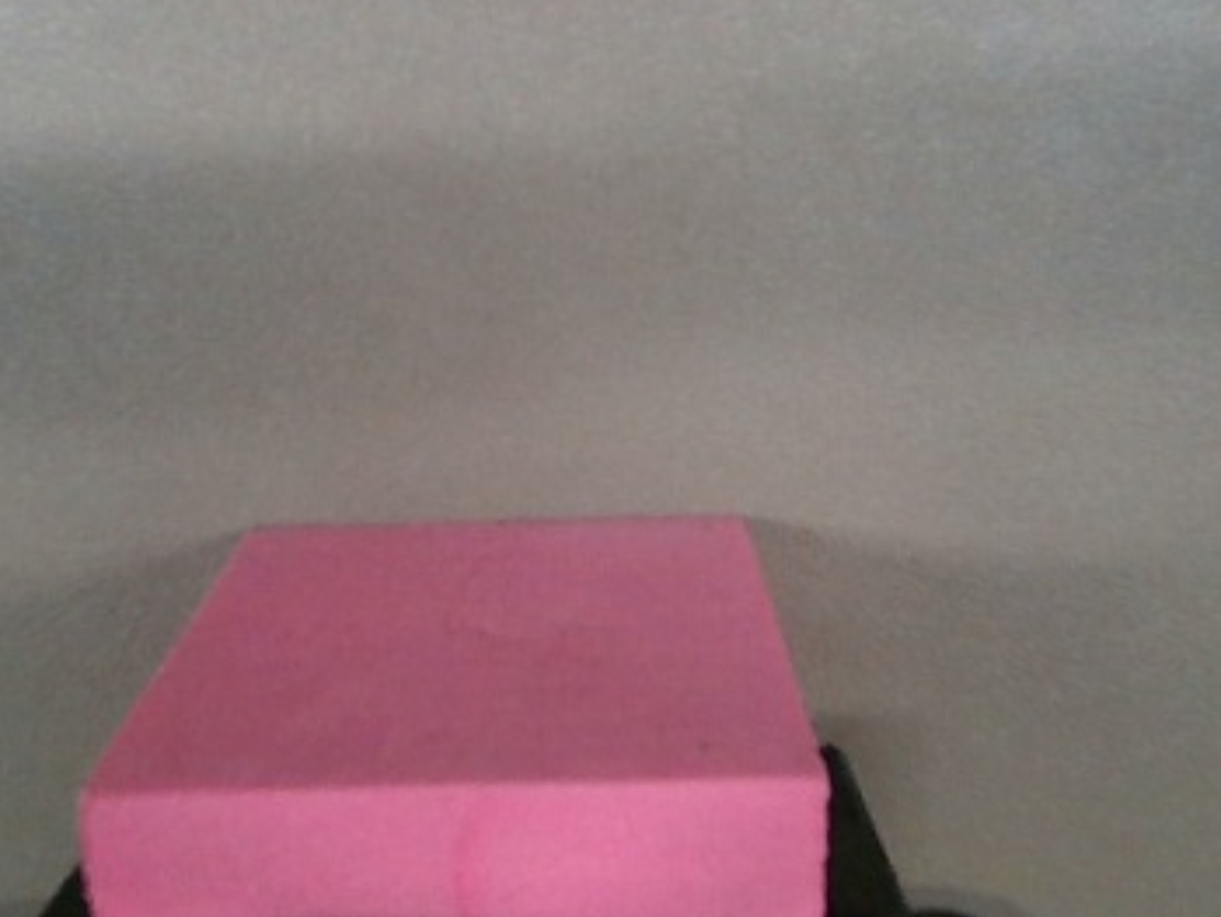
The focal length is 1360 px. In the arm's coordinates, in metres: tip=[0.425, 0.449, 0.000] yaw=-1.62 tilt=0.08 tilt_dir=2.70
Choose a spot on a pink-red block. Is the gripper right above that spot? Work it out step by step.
Pink-red block: pixel (451, 807)
Where the gripper would land: (501, 796)
Error right in the image ≈ 0.001 m
Error up in the image ≈ 0.030 m
Image right, in the arm's axes = (cos(yaw), sin(yaw)) = (cos(-1.62), sin(-1.62)) = (-0.049, -0.999)
Image up, in the arm's axes = (-sin(yaw), cos(yaw)) = (0.999, -0.049)
Move = error right × image right + error up × image up = 0.001 × (-0.049, -0.999) + 0.030 × (0.999, -0.049) = (0.030, -0.002) m
Target = tip + move = (0.425, 0.449) + (0.030, -0.002) = (0.455, 0.447) m
Length of the move = √(0.030² + (-0.002)²) = 0.030 m
Lined up (within 0.02 m)? 0.030 ≥ 0.02, so no
